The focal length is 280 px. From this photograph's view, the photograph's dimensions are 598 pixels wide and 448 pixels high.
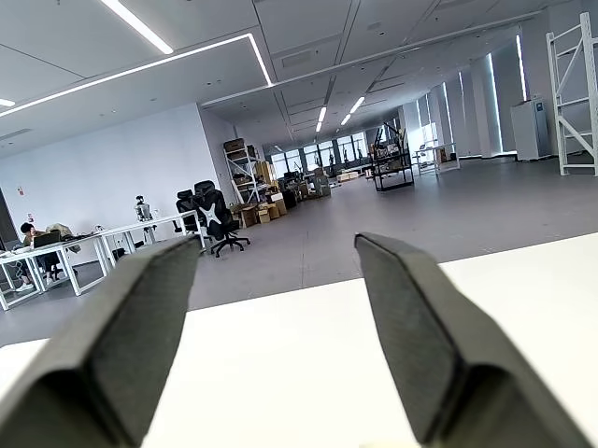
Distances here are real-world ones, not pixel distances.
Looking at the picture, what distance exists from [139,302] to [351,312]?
36.1 cm

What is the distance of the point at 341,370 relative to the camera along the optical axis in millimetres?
290

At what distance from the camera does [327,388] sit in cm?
26.9

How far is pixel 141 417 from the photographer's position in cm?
6.5

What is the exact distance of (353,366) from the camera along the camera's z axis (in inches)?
11.51

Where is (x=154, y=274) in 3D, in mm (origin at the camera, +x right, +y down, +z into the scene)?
(-36, 9, 71)

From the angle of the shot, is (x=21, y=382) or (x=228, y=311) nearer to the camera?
(x=21, y=382)

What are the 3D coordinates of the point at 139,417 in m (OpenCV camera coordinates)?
(-0.036, 0.041, 0.064)

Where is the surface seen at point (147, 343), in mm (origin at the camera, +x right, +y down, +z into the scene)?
(-36, 25, 67)

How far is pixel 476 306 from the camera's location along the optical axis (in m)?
0.058

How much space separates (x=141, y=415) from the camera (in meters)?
0.065

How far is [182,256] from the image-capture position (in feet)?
0.280

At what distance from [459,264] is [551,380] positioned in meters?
0.247

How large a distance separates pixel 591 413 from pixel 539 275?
0.757ft

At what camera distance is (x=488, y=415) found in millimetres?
49

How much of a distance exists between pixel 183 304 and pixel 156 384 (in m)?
0.022

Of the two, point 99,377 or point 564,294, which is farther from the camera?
point 564,294

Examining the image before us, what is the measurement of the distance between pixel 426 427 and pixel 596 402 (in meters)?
0.246

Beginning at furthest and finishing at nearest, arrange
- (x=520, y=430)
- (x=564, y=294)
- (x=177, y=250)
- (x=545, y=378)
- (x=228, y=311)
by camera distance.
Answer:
(x=228, y=311)
(x=564, y=294)
(x=545, y=378)
(x=177, y=250)
(x=520, y=430)

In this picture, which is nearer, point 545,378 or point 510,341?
point 510,341

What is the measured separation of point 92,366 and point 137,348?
13 mm

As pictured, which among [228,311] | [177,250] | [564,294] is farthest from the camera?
[228,311]

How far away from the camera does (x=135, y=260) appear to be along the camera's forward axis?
0.070m
